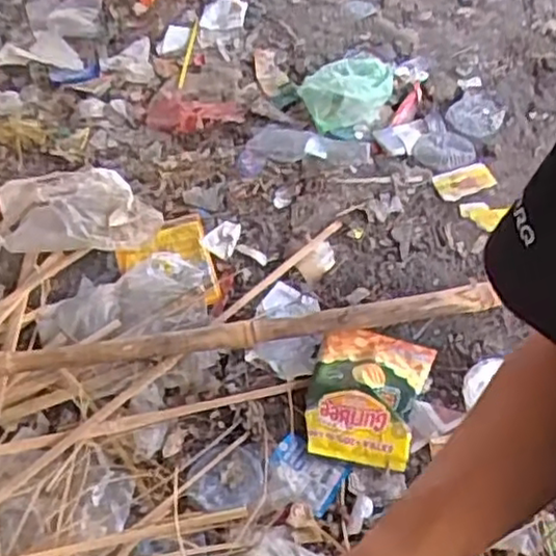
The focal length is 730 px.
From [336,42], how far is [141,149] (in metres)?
0.44

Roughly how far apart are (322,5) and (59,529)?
3.563ft

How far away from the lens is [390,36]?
1.38 metres

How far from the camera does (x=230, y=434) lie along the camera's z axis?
87.9cm

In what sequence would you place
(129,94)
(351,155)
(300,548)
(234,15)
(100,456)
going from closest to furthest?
(300,548), (100,456), (351,155), (129,94), (234,15)

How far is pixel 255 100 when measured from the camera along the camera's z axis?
1234 millimetres

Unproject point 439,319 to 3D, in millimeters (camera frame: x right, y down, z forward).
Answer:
(211, 54, 939)

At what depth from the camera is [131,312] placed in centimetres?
98.2

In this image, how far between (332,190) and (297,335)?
10.89 inches

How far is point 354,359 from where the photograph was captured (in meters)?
0.92

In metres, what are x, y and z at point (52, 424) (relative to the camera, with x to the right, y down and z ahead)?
(-0.282, 0.184, 0.919)

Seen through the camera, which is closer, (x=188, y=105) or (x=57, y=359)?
(x=57, y=359)

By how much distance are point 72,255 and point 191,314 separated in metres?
0.18

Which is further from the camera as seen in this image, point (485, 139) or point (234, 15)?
point (234, 15)

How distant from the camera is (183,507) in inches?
32.32

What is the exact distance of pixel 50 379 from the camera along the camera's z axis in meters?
0.91

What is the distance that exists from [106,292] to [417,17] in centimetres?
84.2

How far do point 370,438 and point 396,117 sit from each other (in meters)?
0.58

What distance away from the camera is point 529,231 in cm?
40.1

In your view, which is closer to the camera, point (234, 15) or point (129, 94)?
point (129, 94)

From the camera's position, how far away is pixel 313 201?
3.578 feet

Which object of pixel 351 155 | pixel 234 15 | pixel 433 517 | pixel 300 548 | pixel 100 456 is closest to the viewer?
pixel 433 517

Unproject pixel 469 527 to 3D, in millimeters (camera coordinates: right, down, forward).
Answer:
(110, 144, 406)
